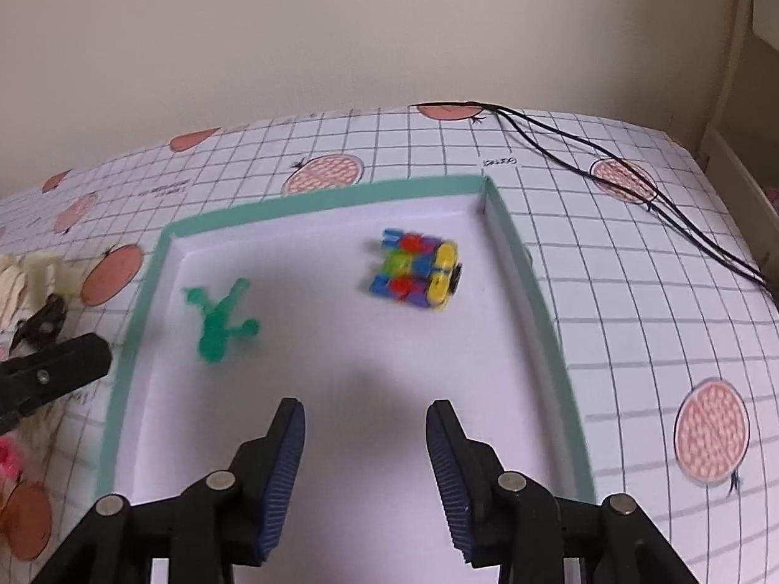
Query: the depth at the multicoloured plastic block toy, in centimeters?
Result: 18.7 centimeters
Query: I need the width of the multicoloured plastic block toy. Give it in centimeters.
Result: 4.0 centimeters
